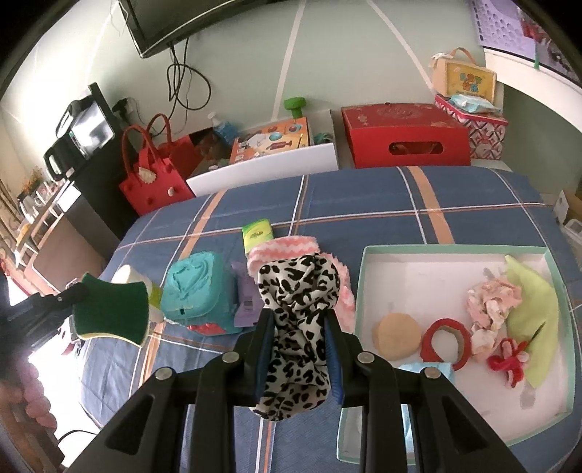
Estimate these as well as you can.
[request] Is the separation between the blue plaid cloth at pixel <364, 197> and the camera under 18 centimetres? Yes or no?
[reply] no
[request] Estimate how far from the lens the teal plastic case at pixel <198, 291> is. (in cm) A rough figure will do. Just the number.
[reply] 22
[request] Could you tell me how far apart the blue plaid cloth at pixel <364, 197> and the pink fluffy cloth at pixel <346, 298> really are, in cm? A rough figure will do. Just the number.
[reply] 21
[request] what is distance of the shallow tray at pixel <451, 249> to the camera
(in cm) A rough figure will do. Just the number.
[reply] 22
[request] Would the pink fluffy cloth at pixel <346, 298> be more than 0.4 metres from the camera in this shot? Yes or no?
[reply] no
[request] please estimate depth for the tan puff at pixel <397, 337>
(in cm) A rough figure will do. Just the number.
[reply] 20
